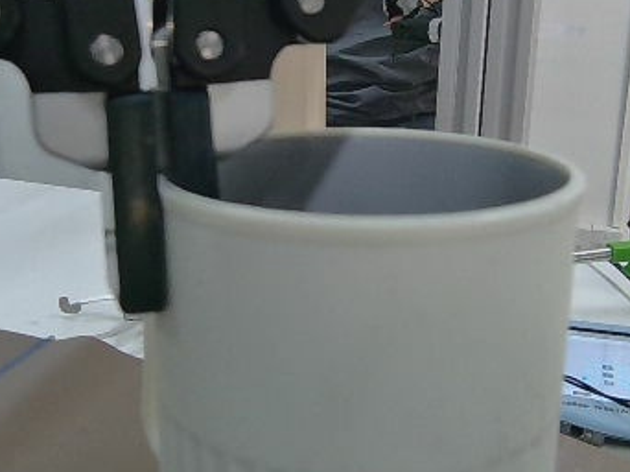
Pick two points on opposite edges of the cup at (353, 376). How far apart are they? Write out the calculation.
True size ≈ 7.4 cm
Edge pixels: (146, 376), (560, 376)
Size in the image = 560 - 146 = 414 px
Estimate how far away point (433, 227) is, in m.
0.125
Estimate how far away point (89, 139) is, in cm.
14.5
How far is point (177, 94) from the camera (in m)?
0.147
